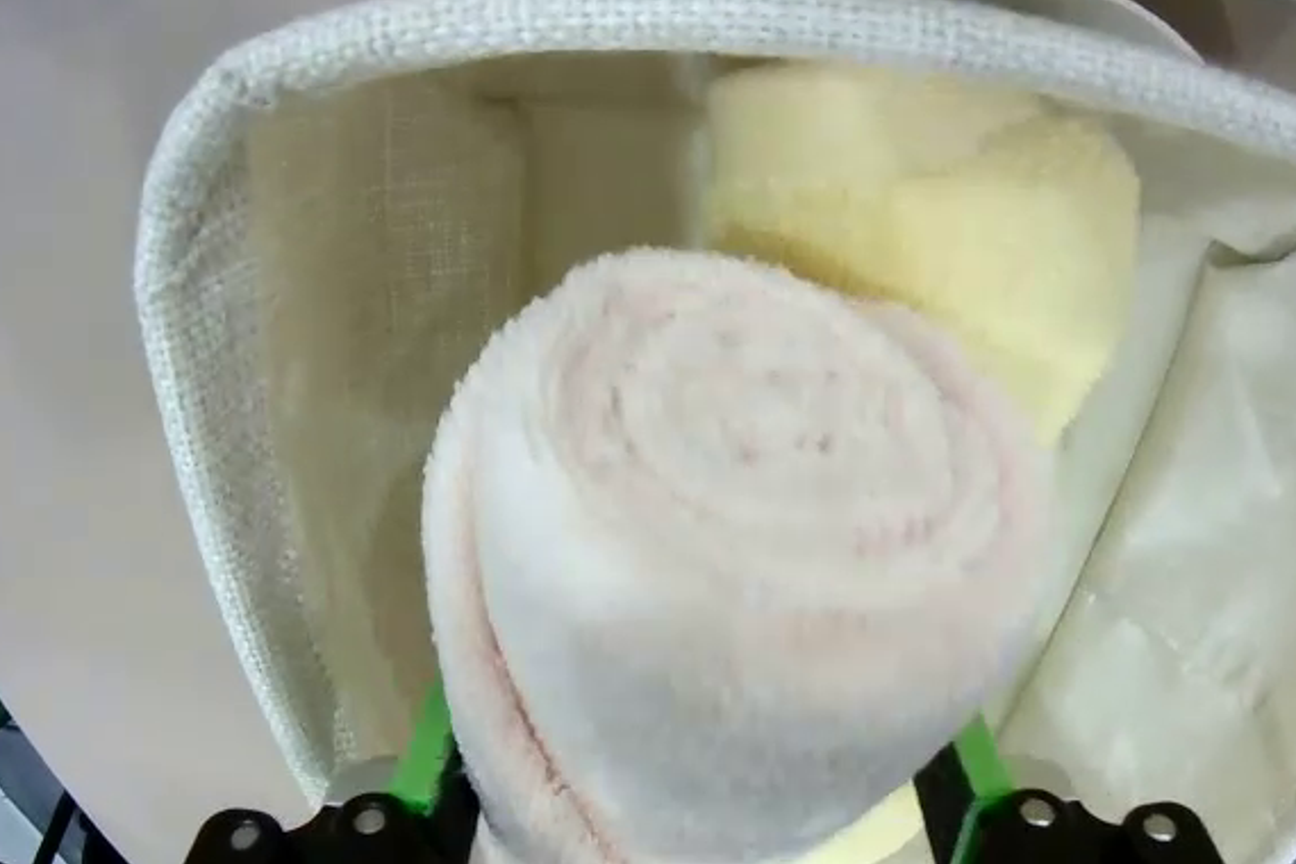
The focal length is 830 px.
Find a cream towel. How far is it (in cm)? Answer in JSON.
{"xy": [735, 508], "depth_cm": 8.9}
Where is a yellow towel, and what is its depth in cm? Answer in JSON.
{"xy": [937, 194], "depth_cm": 11.0}
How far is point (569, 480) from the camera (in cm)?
8.5
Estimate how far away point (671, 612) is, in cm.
8.4
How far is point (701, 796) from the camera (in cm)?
9.3
